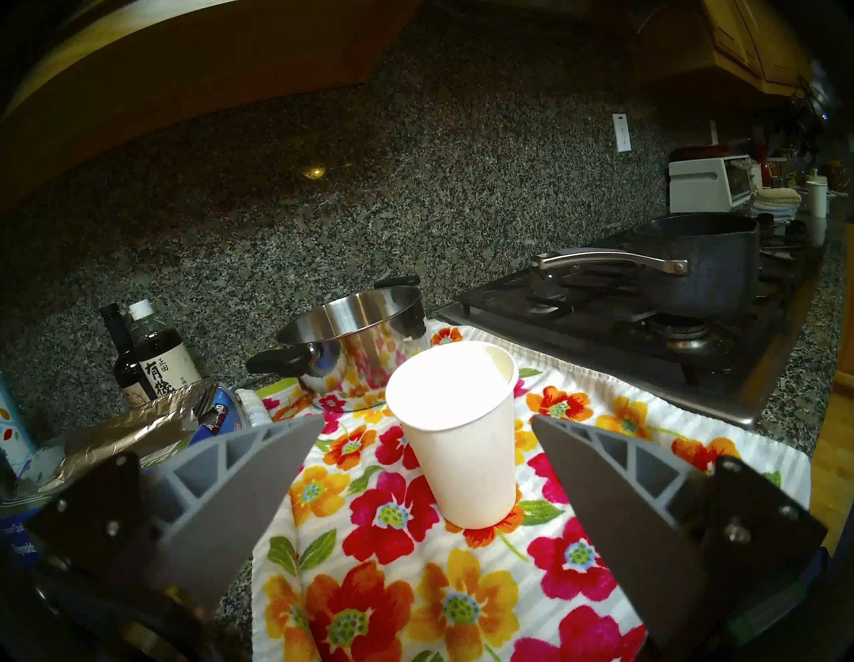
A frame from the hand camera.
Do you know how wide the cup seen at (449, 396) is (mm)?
~66 mm
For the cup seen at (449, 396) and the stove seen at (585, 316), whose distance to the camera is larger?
The stove
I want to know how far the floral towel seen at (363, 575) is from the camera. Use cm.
~19.5 cm
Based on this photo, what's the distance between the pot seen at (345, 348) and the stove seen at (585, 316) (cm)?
~32.3 cm
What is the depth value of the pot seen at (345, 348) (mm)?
~336 mm
